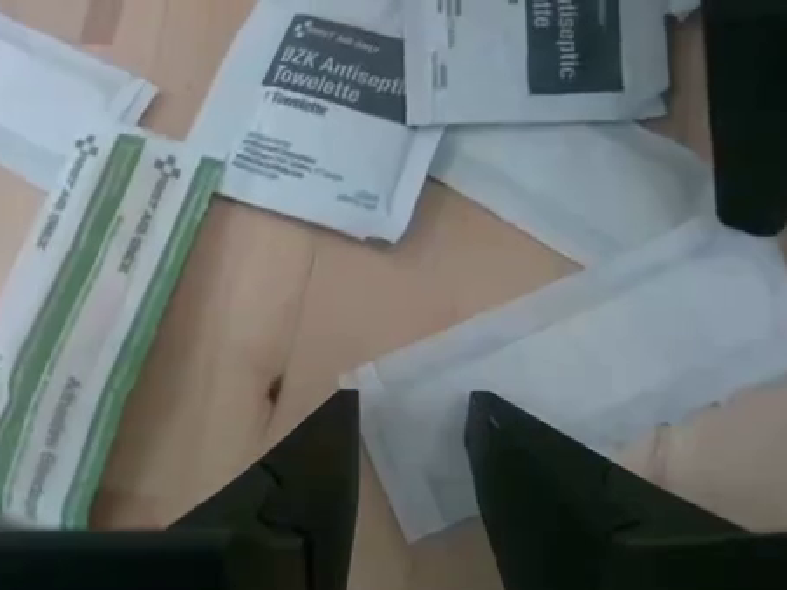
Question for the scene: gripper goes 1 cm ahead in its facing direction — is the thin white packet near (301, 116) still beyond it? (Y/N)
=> Y
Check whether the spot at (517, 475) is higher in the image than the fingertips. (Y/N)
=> N.
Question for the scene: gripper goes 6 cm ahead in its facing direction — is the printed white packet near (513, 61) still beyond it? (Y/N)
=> N
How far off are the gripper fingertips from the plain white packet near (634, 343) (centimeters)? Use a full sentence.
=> The gap from the gripper tips to the plain white packet near (634, 343) is around 4.1 cm.
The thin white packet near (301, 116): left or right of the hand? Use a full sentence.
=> With respect to the fingers, the thin white packet near (301, 116) is located on the left.
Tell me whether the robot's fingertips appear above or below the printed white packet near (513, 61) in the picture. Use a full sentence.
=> The robot's fingertips appear below the printed white packet near (513, 61) in the picture.
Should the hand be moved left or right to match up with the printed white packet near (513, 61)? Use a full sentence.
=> Aligning the TCP with the printed white packet near (513, 61) requires a shift to the right.
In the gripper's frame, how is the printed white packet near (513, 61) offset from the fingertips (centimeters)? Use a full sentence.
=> Measured from the fingertips in the gripper frame, the printed white packet near (513, 61) lies 1.9 cm right, 6.3 cm up and 3.0 cm forward.
